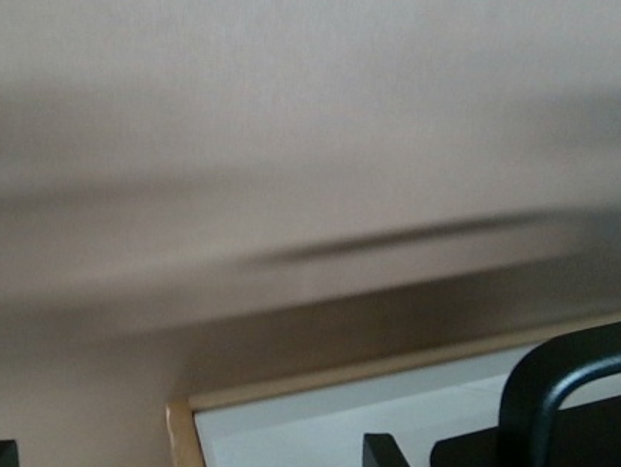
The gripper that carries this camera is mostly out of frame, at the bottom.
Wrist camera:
how to center the jaws on the handle at pixel 585,380? left or right, up or down, how much
Give it in centimeters.
Right by 14.5cm / up by 0.0cm
How far ahead of the fingertips, along the gripper's axis, is the handle at pixel 585,380 (centimeters)?
5.4cm
